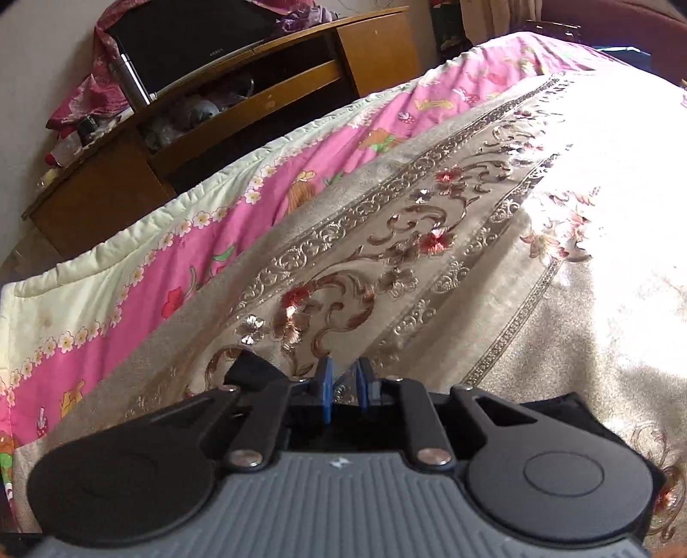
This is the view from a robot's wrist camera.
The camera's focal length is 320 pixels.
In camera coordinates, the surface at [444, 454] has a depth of 6 centimeters.
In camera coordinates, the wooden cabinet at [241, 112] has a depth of 73 centimeters.
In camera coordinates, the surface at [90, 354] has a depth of 26 centimeters.
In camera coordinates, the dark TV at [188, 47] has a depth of 79 centimeters.
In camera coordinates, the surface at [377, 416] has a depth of 9 centimeters.
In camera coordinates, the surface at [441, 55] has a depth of 158 centimeters.
